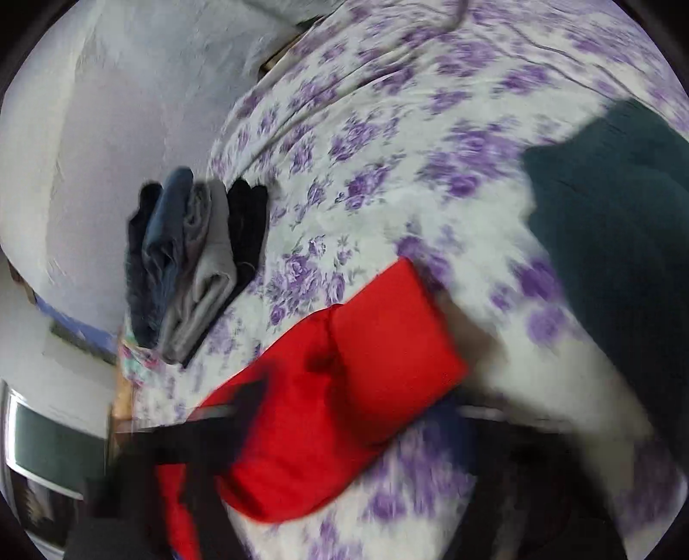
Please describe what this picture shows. A wrist camera looks over a bed with a purple floral sheet, where a red cloth lies near the blurry gripper, a row of folded dark and grey clothes stands behind it, and a dark green cloth lies to the right.
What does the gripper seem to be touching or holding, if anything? Seemingly the bright red fabric
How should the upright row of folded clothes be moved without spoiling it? Grip the folded layers together and lift gently
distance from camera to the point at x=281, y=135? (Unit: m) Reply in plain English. It's 0.371 m away.
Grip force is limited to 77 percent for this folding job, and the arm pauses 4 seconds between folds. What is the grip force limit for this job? 77 percent
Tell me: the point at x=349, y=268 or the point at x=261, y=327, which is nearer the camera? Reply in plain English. The point at x=349, y=268, by the look of it.
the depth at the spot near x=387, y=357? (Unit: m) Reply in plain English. 0.110 m or so.
